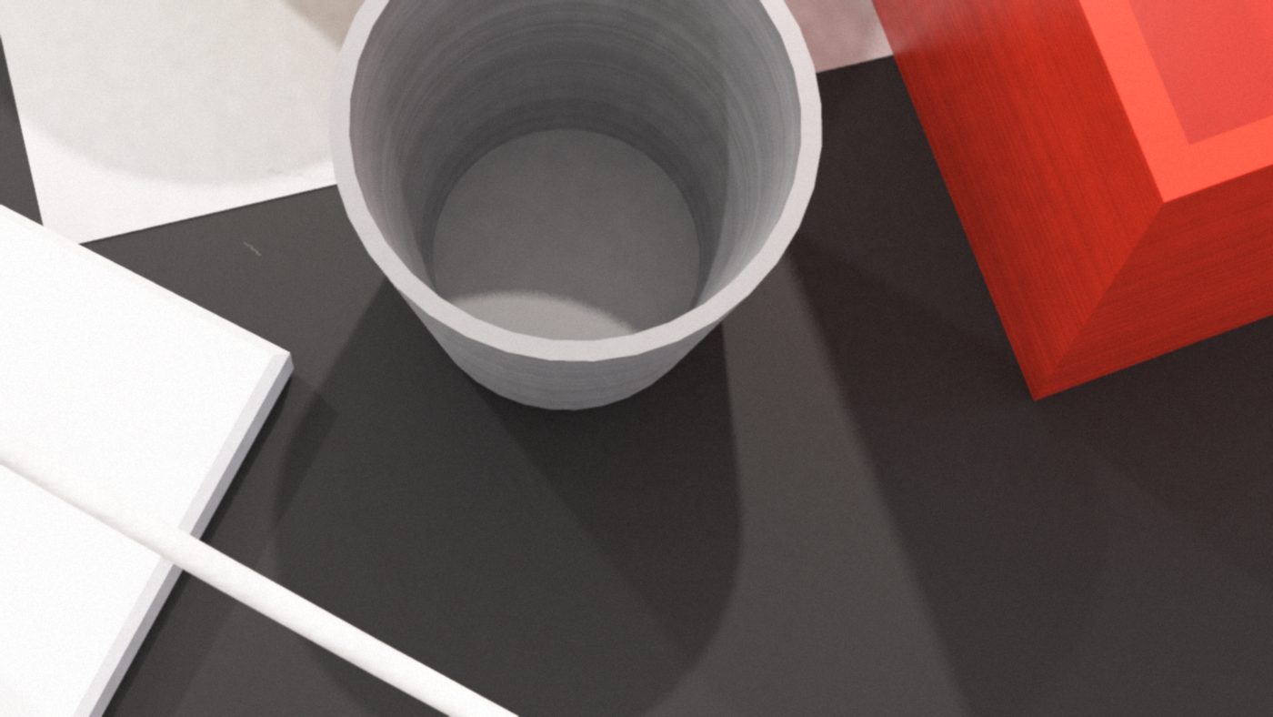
<question>Compute the depth of the surface at <931, 152> in camera coordinates. A rough figure will do.</question>
<answer>Around 61 cm.</answer>
<question>What's the z-distance of the cup at <574, 176> from the camera? A rough figure will do.</question>
<answer>Looks like 60 cm.</answer>
<question>Which sits further from the lens, the surface at <334, 204> or the surface at <1025, 22>?</question>
<answer>That's the surface at <334, 204>.</answer>
<question>Distance, the cup at <574, 176> to the surface at <334, 204>? A rough figure will do.</question>
<answer>Straight line: 4 cm.</answer>
<question>From the camera's point of view, is the surface at <416, 73> more than 23 cm away? Answer yes or no.</question>
<answer>Yes.</answer>
<question>What depth does the camera see the surface at <677, 472> at? A rough figure will do.</question>
<answer>I'd say 59 cm.</answer>
